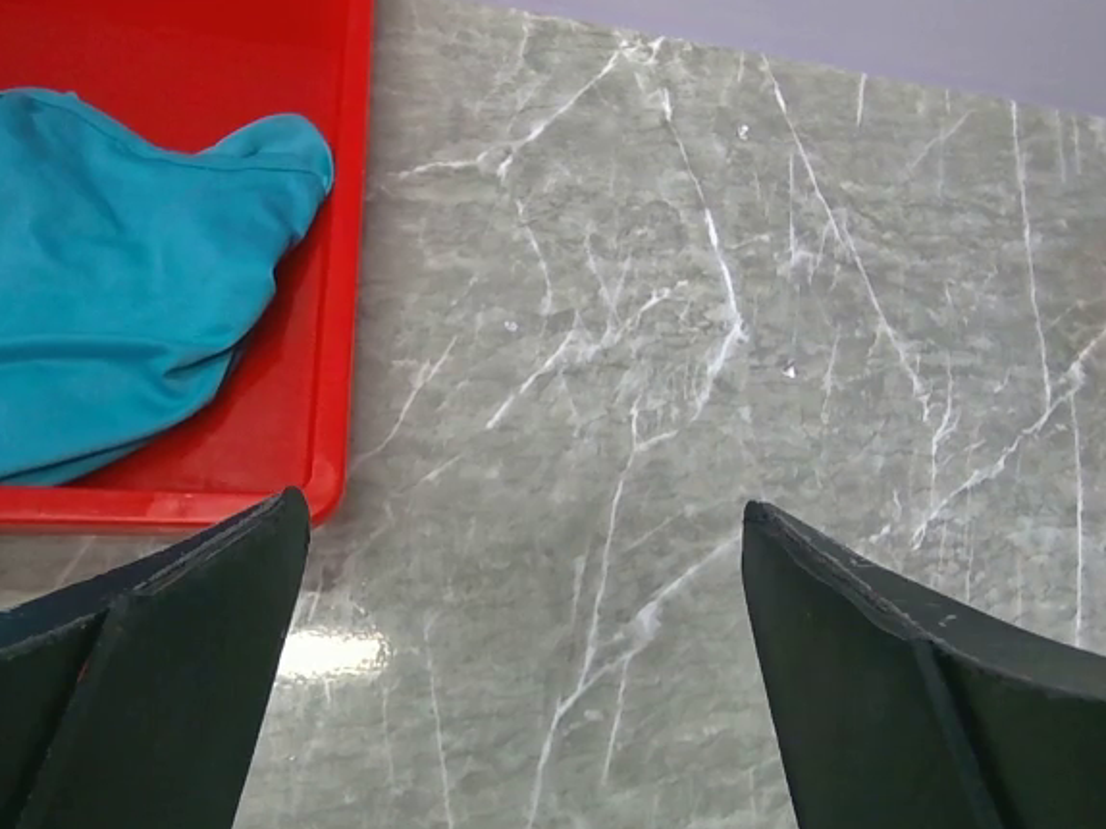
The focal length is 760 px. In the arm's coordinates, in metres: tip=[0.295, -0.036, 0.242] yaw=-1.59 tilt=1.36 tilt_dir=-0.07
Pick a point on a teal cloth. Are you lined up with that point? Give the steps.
Teal cloth: at (106, 261)
Going straight down, the gripper lands at: (421, 681)
Offset right in the image ≈ -0.175 m
Offset up in the image ≈ 0.182 m
Image right, in the arm's axes = (cos(yaw), sin(yaw)) = (cos(-1.59), sin(-1.59)) = (-0.019, -1.000)
Image up, in the arm's axes = (-sin(yaw), cos(yaw)) = (1.000, -0.019)
Move = offset right × image right + offset up × image up = -0.175 × (-0.019, -1.000) + 0.182 × (1.000, -0.019) = (0.185, 0.172) m
Target = tip + move = (0.295, -0.036) + (0.185, 0.172) = (0.480, 0.136) m
Distance to move = √(0.185² + 0.172²) = 0.253 m
Lined up (within 0.02 m)? 0.253 ≥ 0.02, so no
